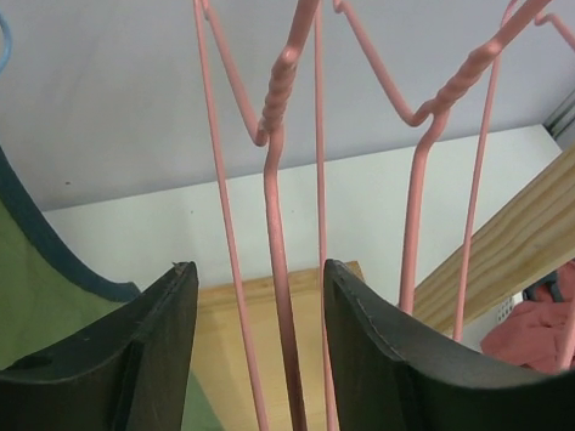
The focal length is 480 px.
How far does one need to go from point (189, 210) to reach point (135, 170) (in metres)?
0.092

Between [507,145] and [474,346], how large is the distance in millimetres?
393

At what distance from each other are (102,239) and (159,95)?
0.696 ft

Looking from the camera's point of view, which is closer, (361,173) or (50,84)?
(50,84)

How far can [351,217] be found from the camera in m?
0.710

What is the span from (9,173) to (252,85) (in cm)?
36.5

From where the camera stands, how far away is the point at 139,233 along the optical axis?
24.76 inches

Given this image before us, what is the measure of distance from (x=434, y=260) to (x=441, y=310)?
0.313 metres

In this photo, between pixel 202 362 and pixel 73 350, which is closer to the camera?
pixel 73 350

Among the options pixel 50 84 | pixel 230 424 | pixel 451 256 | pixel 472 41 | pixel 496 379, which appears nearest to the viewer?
pixel 496 379

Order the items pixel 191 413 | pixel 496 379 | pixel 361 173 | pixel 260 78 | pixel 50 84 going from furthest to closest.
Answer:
pixel 361 173
pixel 260 78
pixel 50 84
pixel 191 413
pixel 496 379

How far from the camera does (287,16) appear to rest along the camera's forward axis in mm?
506

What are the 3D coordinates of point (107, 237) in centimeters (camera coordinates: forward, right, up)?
(61.8, -24.0, -2.9)

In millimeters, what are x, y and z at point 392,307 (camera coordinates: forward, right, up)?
(104, 22, -20)

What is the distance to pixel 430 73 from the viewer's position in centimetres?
67.1

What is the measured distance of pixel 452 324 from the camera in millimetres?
386

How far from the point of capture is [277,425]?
1.758 feet

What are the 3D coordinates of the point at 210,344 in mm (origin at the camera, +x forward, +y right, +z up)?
(568, -93, -155)

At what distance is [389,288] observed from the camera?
2.164 ft

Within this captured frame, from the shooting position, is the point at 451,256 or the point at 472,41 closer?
the point at 451,256

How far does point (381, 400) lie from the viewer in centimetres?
7.8

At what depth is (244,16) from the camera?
487 millimetres

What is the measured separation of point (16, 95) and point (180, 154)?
0.718ft
